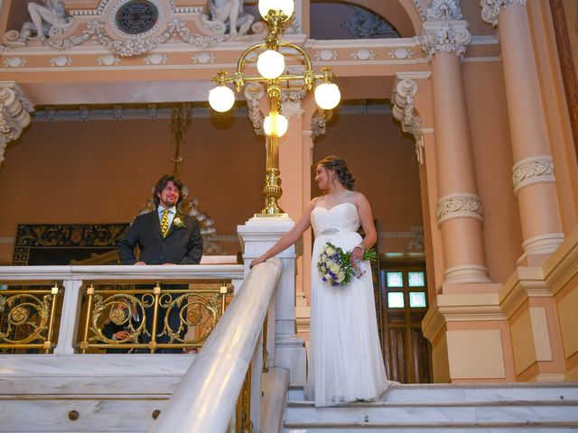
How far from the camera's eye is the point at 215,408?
2365 millimetres

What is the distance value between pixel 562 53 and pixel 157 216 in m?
4.54

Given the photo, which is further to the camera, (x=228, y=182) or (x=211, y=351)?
(x=228, y=182)

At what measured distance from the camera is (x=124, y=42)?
34.4ft

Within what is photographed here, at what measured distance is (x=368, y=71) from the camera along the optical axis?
10.3 meters

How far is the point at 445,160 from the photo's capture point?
30.8 feet

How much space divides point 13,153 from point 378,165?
702cm

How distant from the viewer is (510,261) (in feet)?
29.8

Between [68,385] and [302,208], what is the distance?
5.00 metres

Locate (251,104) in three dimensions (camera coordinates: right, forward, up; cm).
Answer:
(-51, 1027, 152)

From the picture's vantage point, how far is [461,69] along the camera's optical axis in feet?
33.4

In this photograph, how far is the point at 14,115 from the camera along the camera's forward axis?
10.4 meters

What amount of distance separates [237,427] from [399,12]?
883 centimetres

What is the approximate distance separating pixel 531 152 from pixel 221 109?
3.31 meters

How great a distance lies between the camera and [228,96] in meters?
7.07

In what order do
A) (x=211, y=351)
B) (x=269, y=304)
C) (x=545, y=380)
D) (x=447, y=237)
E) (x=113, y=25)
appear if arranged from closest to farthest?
(x=211, y=351) → (x=269, y=304) → (x=545, y=380) → (x=447, y=237) → (x=113, y=25)

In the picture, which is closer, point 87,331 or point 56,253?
point 87,331

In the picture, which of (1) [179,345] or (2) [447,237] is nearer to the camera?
(1) [179,345]

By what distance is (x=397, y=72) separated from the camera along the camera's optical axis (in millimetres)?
10211

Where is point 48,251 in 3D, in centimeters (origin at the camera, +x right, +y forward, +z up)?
(-437, 1378, -63)

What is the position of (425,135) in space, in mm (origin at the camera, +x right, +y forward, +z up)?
(1783, 9891, 1053)

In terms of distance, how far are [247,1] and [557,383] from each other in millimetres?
8074

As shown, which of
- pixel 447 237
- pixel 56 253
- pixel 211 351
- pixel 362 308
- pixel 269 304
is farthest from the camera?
pixel 56 253
